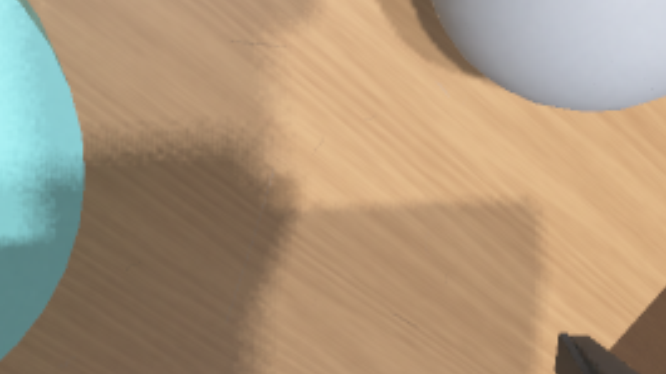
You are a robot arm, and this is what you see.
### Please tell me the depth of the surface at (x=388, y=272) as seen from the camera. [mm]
~297 mm.

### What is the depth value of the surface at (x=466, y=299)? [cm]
~30.7 cm.

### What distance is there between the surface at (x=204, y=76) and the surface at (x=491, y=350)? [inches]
~4.2 in.

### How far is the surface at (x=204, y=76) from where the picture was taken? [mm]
~264 mm.

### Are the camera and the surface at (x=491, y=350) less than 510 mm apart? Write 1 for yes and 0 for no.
1

